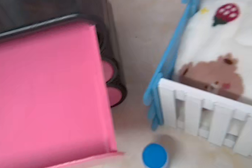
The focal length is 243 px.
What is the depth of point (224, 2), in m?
0.331
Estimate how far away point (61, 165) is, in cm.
20.6
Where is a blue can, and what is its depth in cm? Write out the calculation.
Location: (155, 159)
Opposite edges: (142, 160), (169, 160)
Apparent span = 169 - 142 = 27 px
Physical span: about 3.3 cm
Depth = focal length * physical span / apparent span = 243 * 3.3 / 27 = 29.7 cm
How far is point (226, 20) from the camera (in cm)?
31.9
